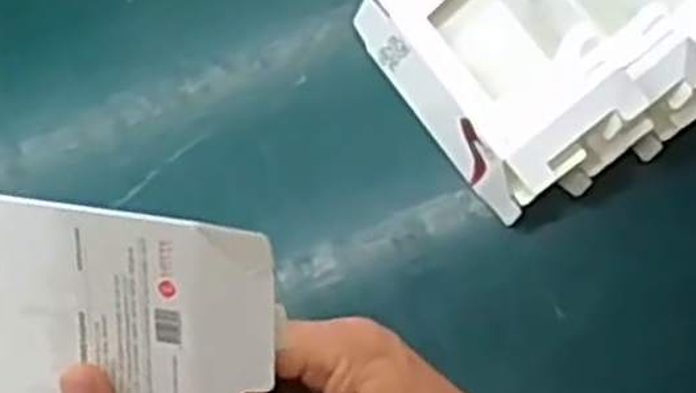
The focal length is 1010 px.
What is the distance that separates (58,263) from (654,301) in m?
0.43

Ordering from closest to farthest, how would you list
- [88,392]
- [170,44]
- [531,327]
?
[88,392] < [531,327] < [170,44]

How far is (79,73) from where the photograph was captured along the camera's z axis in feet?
2.48

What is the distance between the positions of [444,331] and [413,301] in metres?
0.03

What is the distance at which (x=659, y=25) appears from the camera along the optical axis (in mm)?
694

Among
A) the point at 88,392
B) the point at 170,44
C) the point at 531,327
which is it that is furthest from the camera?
the point at 170,44

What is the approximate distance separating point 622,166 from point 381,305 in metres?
0.19

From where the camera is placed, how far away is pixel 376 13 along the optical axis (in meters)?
0.73

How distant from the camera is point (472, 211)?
700mm

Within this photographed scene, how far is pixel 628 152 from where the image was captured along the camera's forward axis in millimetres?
690

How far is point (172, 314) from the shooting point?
1.327ft

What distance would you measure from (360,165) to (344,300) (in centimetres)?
9.8

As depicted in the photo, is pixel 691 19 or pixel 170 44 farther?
pixel 170 44

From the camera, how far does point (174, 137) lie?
2.396ft

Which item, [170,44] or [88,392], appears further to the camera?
[170,44]

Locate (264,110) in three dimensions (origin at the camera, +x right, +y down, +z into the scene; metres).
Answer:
(-0.061, -0.063, 0.740)

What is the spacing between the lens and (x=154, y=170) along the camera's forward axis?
0.72 meters

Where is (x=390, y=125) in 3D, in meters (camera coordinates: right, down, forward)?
(0.030, -0.050, 0.728)

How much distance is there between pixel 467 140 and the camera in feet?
2.29

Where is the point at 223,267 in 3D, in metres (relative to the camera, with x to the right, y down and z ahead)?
(-0.049, 0.028, 0.394)

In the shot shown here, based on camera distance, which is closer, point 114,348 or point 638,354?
point 114,348

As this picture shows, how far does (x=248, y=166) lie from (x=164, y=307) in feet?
1.05

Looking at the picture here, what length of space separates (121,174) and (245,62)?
12.6cm
